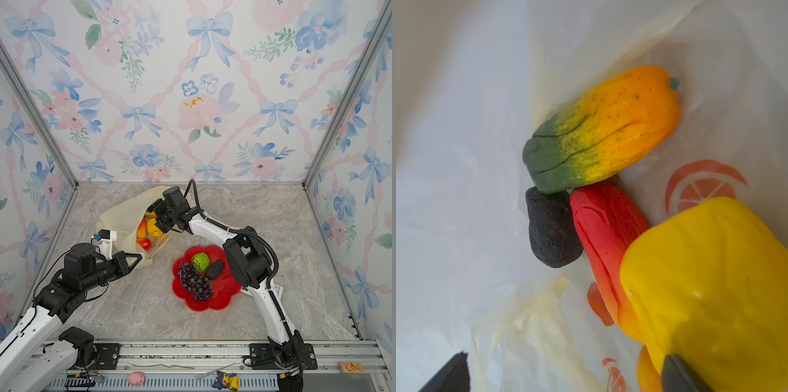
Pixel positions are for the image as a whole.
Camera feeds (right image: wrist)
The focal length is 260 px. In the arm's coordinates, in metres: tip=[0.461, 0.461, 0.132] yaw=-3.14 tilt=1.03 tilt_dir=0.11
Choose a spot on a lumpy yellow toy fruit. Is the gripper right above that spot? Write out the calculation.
Lumpy yellow toy fruit: at (724, 294)
Going straight down, the gripper lands at: (636, 321)
Offset right in the image ≈ 0.021 m
Offset up in the image ≈ 0.026 m
Image right, in the arm's axes = (cos(yaw), sin(yaw)) = (cos(-3.14), sin(-3.14)) = (-1.000, -0.002)
Image up, in the arm's axes = (-sin(yaw), cos(yaw)) = (0.002, -1.000)
Move = offset right × image right + offset up × image up = 0.021 × (-1.000, -0.002) + 0.026 × (0.002, -1.000) = (-0.021, -0.026) m
Target = tip + move = (0.461, 0.461) + (-0.021, -0.026) = (0.440, 0.435) m
Distance to move = √((-0.021)² + (-0.026)²) = 0.033 m
Lined up (within 0.02 m)? 0.033 ≥ 0.02, so no
